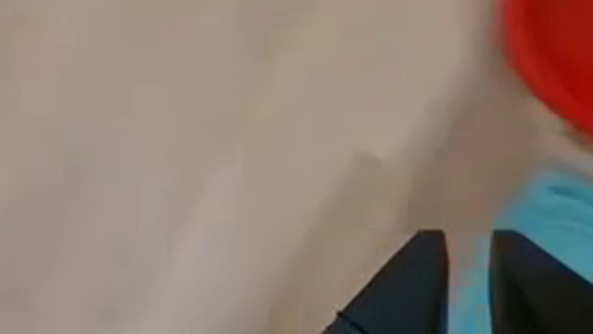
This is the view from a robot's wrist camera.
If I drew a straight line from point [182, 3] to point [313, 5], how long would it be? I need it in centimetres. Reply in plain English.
A straight line from point [182, 3] to point [313, 5] would be 5.0 centimeters long.
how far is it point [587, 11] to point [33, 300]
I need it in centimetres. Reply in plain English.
The distance from point [587, 11] to point [33, 300] is 26.3 centimeters.
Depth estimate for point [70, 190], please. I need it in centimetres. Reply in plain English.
The distance from the camera to point [70, 190] comes out to 29.5 centimeters.
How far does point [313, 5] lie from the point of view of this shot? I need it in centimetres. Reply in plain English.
From the lens, point [313, 5] is about 27.6 centimeters away.
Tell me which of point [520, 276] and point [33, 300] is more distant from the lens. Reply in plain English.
From the camera's viewpoint, the farther of point [520, 276] and point [33, 300] is point [33, 300].
